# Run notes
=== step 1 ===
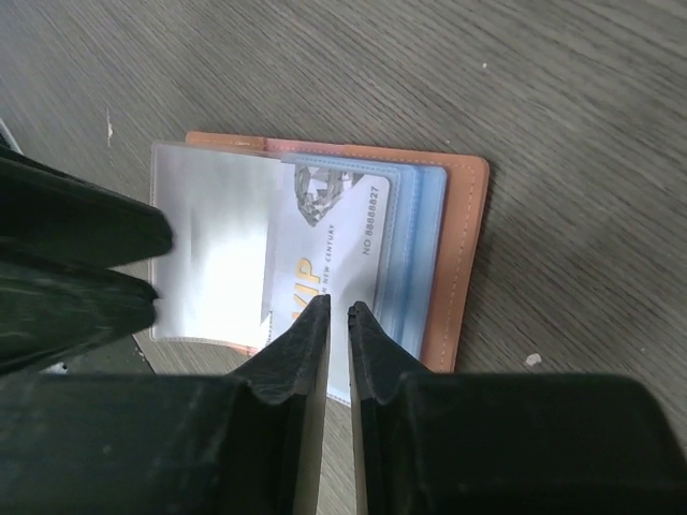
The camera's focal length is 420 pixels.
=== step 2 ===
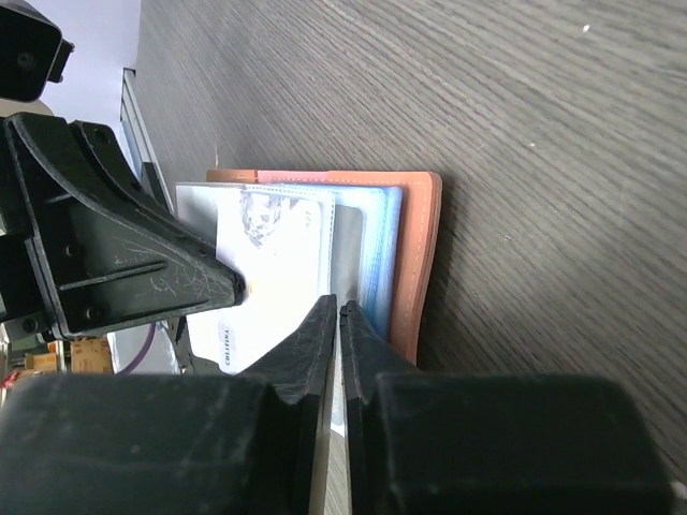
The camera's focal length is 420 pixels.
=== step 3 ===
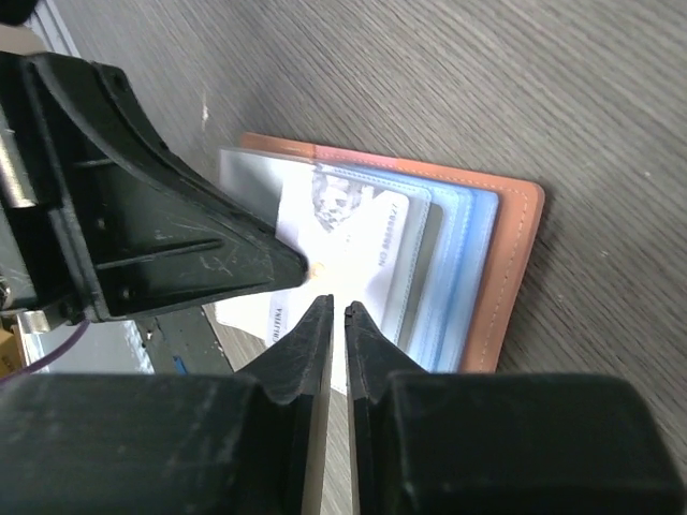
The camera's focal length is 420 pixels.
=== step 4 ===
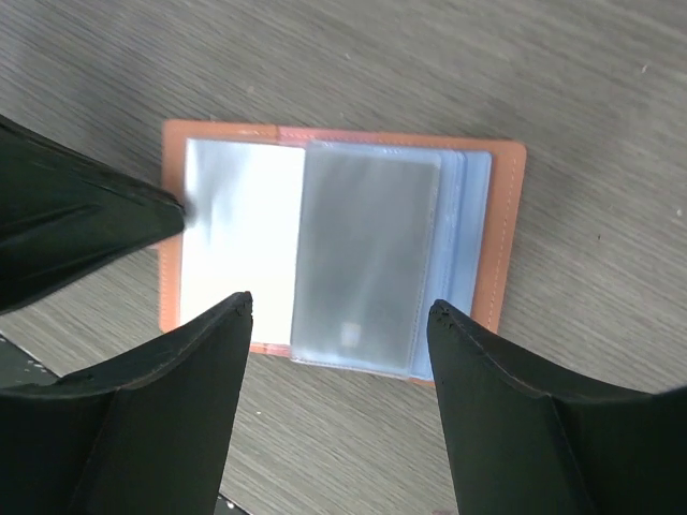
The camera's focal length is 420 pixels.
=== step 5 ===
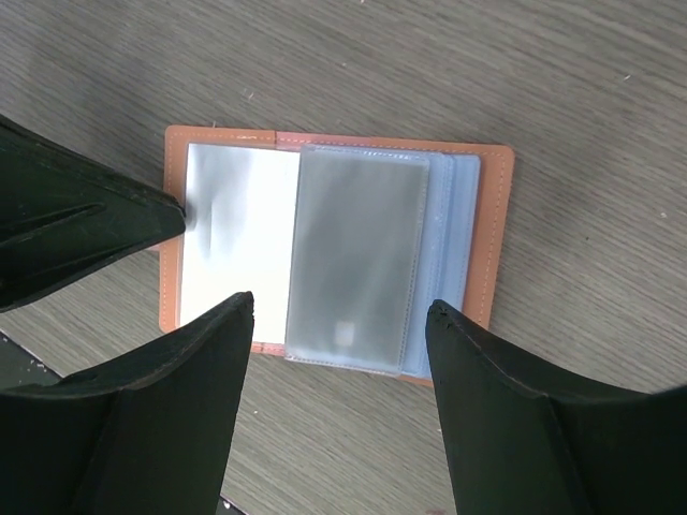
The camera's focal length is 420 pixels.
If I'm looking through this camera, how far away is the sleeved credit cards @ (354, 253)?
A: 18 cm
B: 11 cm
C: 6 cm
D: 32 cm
A
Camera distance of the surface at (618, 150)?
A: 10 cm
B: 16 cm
B
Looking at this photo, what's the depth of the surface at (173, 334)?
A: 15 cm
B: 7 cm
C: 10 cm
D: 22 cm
C
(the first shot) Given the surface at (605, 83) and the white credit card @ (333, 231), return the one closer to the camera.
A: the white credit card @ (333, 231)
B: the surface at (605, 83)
B
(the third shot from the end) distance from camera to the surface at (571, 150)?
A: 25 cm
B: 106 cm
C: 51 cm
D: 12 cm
D
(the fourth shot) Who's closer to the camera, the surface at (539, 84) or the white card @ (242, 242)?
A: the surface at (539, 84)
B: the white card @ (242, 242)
A
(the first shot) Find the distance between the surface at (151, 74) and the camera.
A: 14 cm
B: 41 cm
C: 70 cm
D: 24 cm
D
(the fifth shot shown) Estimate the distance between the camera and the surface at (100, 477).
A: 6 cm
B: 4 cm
A
